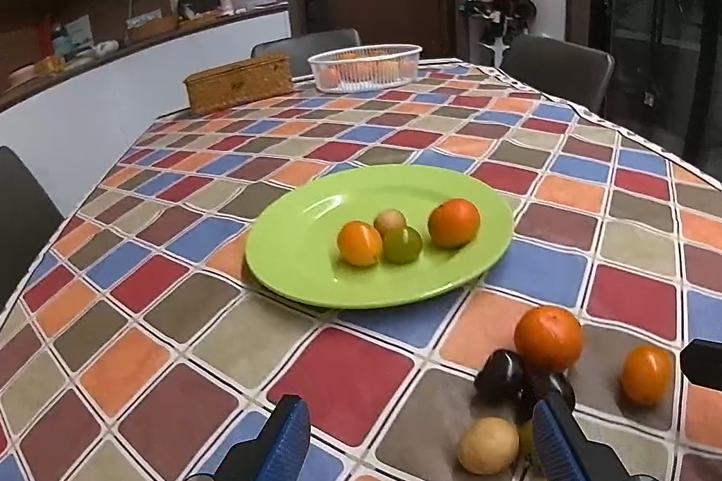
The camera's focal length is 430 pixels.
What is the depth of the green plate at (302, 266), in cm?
34.7
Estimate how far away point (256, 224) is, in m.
0.351
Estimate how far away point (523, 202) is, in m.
0.402
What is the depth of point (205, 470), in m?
0.194
